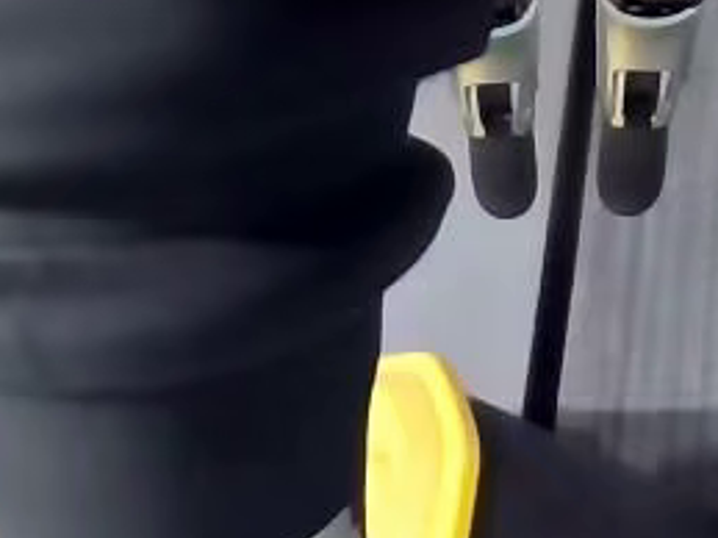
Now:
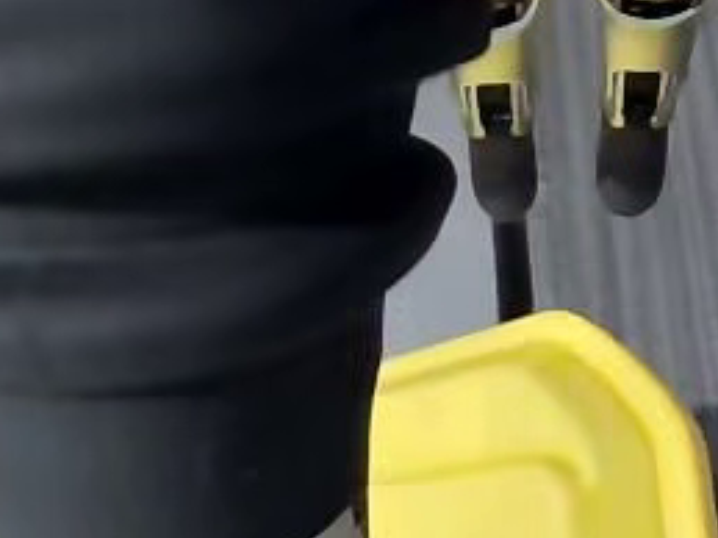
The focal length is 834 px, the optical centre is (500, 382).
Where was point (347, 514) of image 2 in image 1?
on the gripper
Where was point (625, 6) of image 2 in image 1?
on the gripper
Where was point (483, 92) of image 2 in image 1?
on the gripper
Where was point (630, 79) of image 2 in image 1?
on the gripper
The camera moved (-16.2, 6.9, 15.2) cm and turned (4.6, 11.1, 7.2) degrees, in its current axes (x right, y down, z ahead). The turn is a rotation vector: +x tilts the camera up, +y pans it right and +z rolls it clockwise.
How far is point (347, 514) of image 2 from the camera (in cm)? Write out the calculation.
Same point in image 1: it moves with the camera, so can't triangulate
Depth by eye: about 6.6 cm
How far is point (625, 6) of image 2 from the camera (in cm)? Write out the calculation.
Same point in image 1: it moves with the camera, so can't triangulate
Depth by eye: about 14.2 cm
